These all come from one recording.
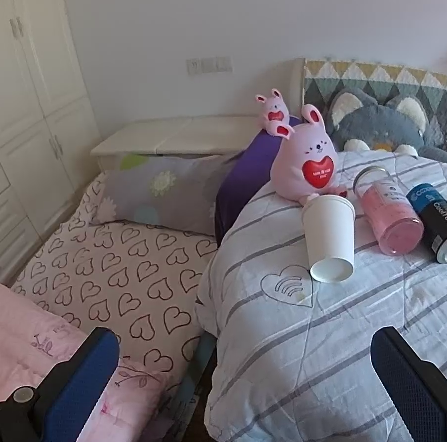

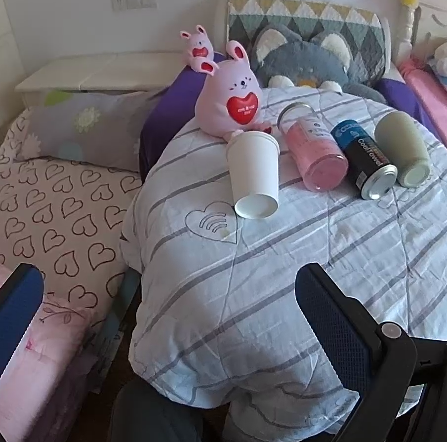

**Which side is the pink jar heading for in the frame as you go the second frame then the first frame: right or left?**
Right.

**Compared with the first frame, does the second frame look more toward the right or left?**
Right.

